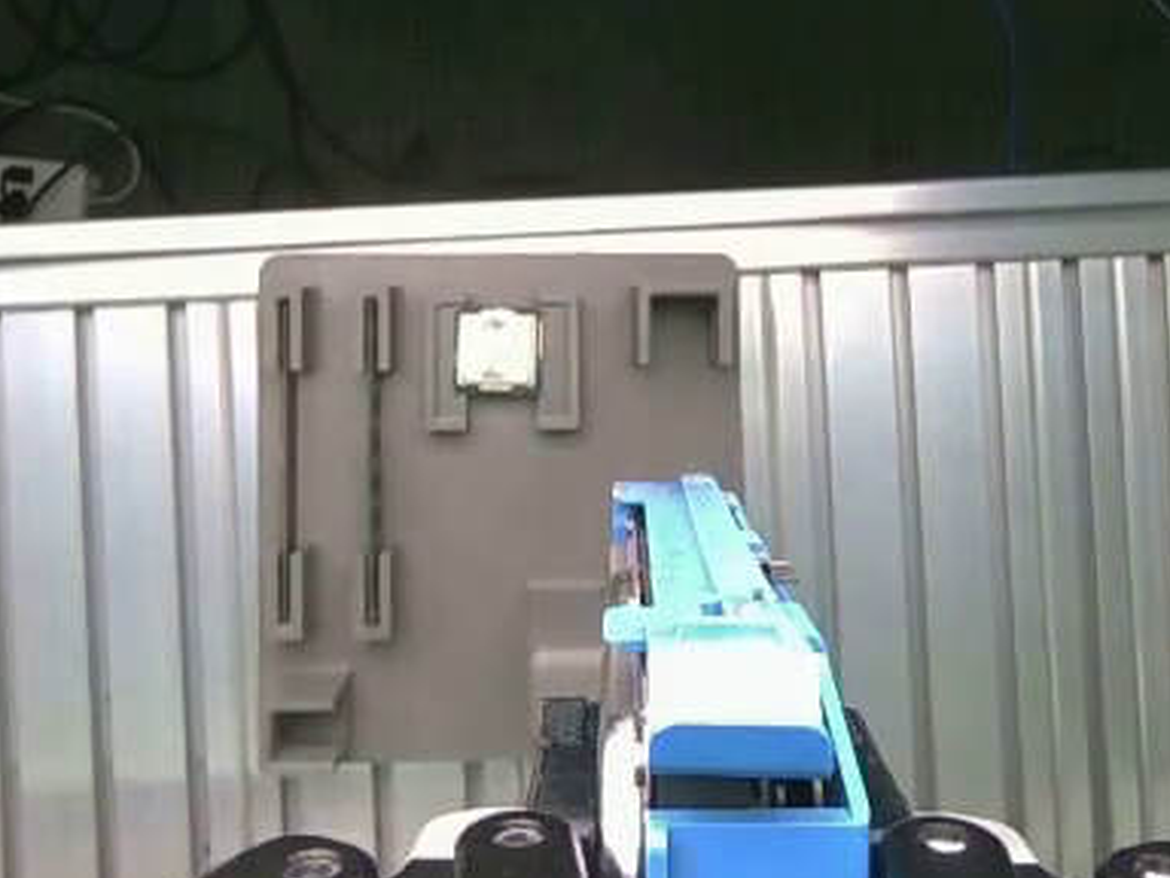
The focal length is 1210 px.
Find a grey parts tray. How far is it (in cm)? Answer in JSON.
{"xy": [458, 406], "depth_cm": 51.3}
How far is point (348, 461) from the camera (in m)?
0.52
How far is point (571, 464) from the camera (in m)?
0.52
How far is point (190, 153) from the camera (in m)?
1.35
